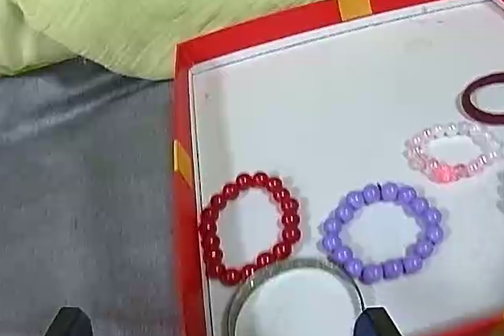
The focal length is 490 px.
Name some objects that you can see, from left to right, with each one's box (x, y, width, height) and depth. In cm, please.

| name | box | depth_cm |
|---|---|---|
| dark red bangle | [199, 171, 102, 115] | 25.2 |
| purple bead bracelet | [318, 182, 127, 102] | 21.9 |
| pink bead bracelet | [405, 121, 98, 63] | 24.3 |

